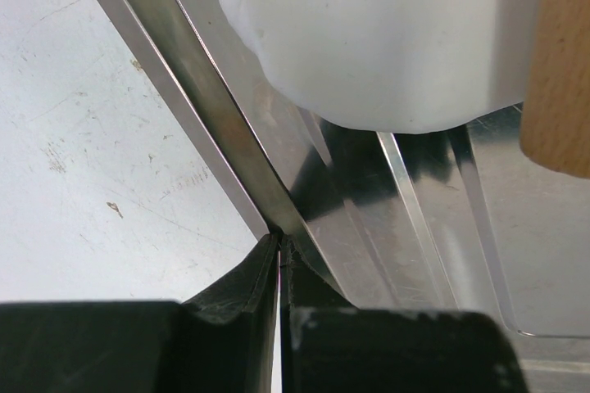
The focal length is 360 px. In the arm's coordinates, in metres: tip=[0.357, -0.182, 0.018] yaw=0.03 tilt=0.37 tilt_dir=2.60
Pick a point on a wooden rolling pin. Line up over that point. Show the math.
Wooden rolling pin: pixel (580, 134)
Spot straight below the gripper: (287, 227)
Offset right in the image ≈ 0.070 m
Offset up in the image ≈ 0.076 m
Image right, in the arm's axes = (cos(yaw), sin(yaw)) = (cos(0.03), sin(0.03)) = (1.000, 0.030)
Image up, in the arm's axes = (-sin(yaw), cos(yaw)) = (-0.030, 1.000)
Move = offset right · image right + offset up · image up = 0.070 · (1.000, 0.030) + 0.076 · (-0.030, 1.000) = (0.068, 0.078) m
New position = tip + move = (0.357, -0.182) + (0.068, 0.078) = (0.425, -0.104) m
Length of the move = √(0.068² + 0.078²) = 0.103 m
Lined up before the move (within 0.02 m)? 0.103 ≥ 0.02, so no
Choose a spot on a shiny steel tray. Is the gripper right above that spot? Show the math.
Shiny steel tray: pixel (433, 224)
Spot straight below the gripper: (287, 227)
Offset right in the image ≈ 0.058 m
Offset up in the image ≈ 0.018 m
Image right, in the arm's axes = (cos(yaw), sin(yaw)) = (cos(0.03), sin(0.03)) = (1.000, 0.030)
Image up, in the arm's axes = (-sin(yaw), cos(yaw)) = (-0.030, 1.000)
Move = offset right · image right + offset up · image up = 0.058 · (1.000, 0.030) + 0.018 · (-0.030, 1.000) = (0.057, 0.020) m
New position = tip + move = (0.357, -0.182) + (0.057, 0.020) = (0.414, -0.162) m
Length of the move = √(0.057² + 0.020²) = 0.060 m
Lined up (within 0.02 m)? 0.060 ≥ 0.02, so no
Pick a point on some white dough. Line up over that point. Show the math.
White dough: pixel (397, 65)
Spot straight below the gripper: (287, 227)
Offset right in the image ≈ 0.034 m
Offset up in the image ≈ 0.078 m
Image right, in the arm's axes = (cos(yaw), sin(yaw)) = (cos(0.03), sin(0.03)) = (1.000, 0.030)
Image up, in the arm's axes = (-sin(yaw), cos(yaw)) = (-0.030, 1.000)
Move = offset right · image right + offset up · image up = 0.034 · (1.000, 0.030) + 0.078 · (-0.030, 1.000) = (0.032, 0.079) m
New position = tip + move = (0.357, -0.182) + (0.032, 0.079) = (0.389, -0.103) m
Length of the move = √(0.032² + 0.079²) = 0.085 m
Lined up before the move (within 0.02 m)? 0.085 ≥ 0.02, so no
